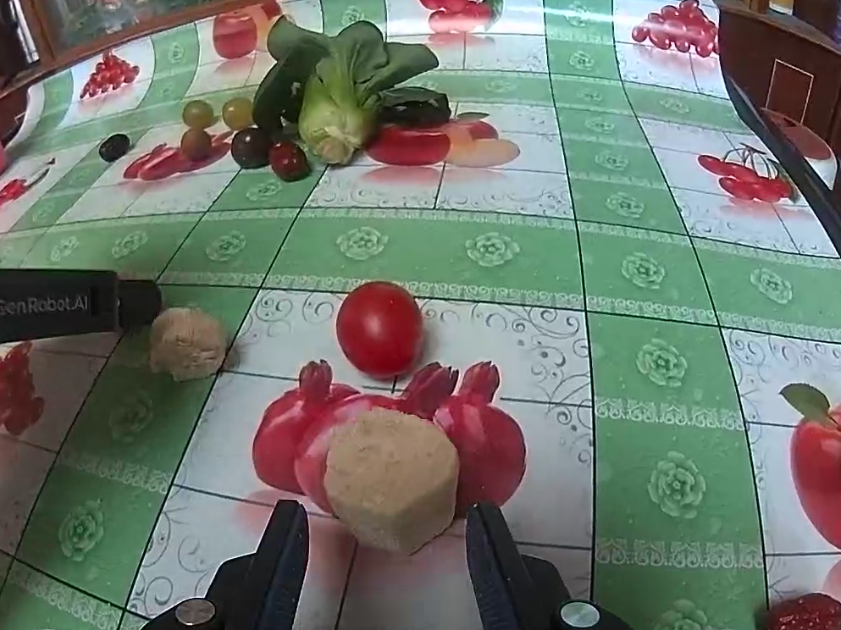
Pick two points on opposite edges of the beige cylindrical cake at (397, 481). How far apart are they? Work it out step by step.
Physical span ≈ 3.2 cm
Opposite edges: (326, 469), (455, 492)
Apparent span = √((455 - 326)² + (492 - 469)²) = 131 px
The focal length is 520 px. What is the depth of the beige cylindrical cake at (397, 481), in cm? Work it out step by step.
Depth = focal length × physical span / apparent span = 520 × 3.2 / 131 = 12.7 cm
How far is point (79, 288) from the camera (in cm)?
12.1
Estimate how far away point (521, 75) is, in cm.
33.9
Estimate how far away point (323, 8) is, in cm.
37.1
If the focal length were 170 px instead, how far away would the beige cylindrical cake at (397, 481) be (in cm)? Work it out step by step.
Depth = focal length × physical span / apparent span = 170 × 3.2 / 131 = 4.2 cm
